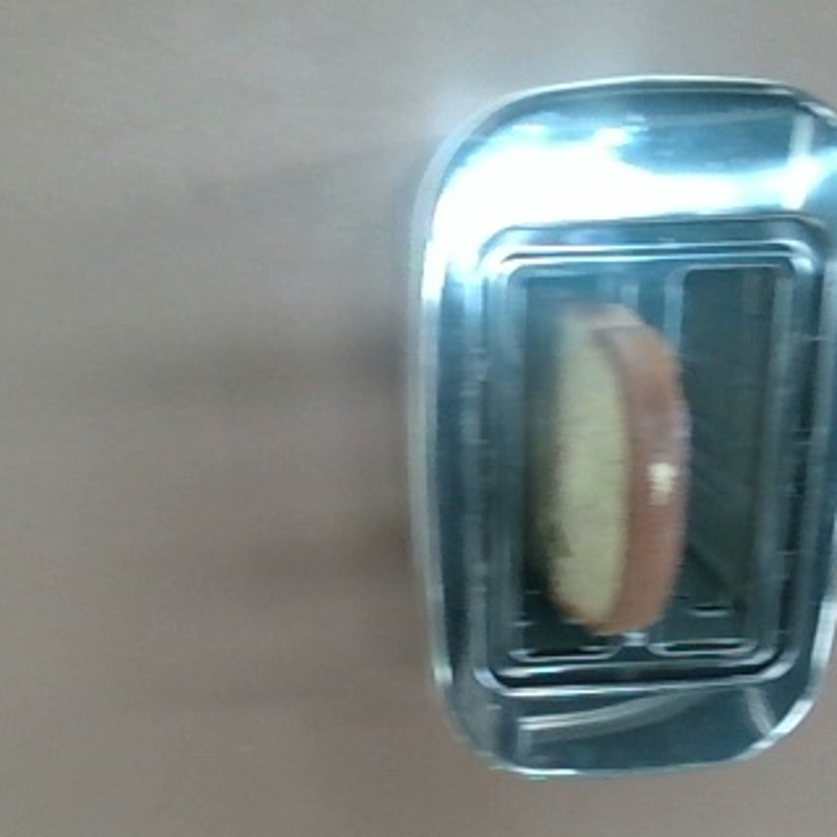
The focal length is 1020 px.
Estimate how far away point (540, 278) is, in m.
0.338
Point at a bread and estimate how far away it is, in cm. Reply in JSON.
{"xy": [610, 417], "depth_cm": 30.6}
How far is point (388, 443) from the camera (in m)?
0.535
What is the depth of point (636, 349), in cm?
30.4
